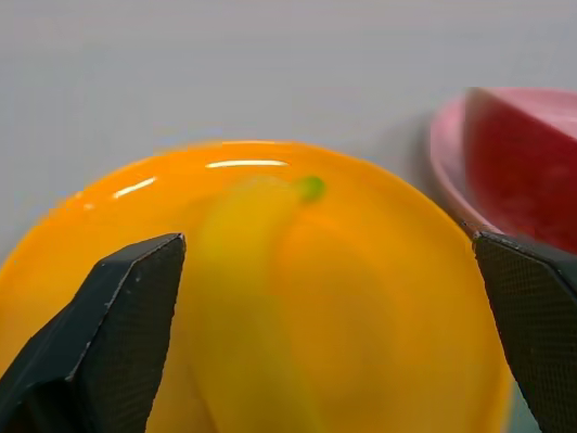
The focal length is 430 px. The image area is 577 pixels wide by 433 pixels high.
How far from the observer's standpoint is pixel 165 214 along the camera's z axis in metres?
0.22

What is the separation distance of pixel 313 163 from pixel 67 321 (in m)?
0.18

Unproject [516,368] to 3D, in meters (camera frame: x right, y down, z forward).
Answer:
(0.045, 0.030, 0.083)

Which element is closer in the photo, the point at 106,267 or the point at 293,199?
the point at 106,267

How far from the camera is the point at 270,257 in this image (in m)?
0.20

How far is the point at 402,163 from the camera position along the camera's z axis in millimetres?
264

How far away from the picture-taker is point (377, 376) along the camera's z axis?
0.538ft

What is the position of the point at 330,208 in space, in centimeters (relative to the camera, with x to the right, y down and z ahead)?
(2.2, -0.4, 22.5)

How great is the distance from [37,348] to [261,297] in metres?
0.12

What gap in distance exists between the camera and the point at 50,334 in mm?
62

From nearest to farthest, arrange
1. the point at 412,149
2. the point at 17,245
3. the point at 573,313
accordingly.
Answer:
the point at 573,313 < the point at 17,245 < the point at 412,149

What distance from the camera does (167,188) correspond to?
0.740ft

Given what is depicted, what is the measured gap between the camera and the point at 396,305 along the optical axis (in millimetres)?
188

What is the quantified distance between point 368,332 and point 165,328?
111 mm

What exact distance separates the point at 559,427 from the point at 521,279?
0.083ft

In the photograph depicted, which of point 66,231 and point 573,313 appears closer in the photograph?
point 573,313

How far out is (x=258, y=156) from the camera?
23.9 centimetres

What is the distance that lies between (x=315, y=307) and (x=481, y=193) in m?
0.12

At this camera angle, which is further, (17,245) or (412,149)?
(412,149)

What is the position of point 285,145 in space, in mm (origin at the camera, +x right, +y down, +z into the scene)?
(-1, -39, 239)

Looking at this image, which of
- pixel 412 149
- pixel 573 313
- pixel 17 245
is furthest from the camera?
pixel 412 149

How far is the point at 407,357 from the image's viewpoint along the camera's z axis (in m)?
0.17
